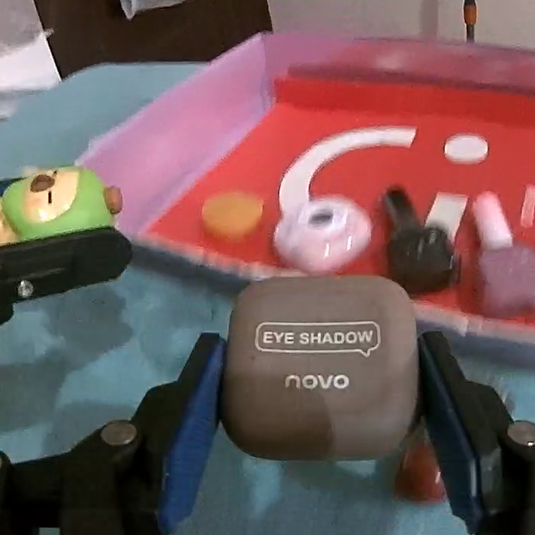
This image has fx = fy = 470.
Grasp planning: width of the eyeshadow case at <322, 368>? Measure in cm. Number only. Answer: 4.6
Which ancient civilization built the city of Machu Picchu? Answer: The Inca
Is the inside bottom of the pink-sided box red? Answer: Yes, it's red.
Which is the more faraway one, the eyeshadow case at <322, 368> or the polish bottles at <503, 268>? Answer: polish bottles
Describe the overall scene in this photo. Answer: A gripper holds a rounded, brownish-grey cosmetic case above a blue-green surface. Behind it is a pink-sided box with a red bottom and white markings, holding several small items, including dark and purple bottles. At the left edge, a green and tan figure sits on a black part.
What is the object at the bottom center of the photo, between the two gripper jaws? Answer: It is a brownish-grey eye shadow case with rounded corners.
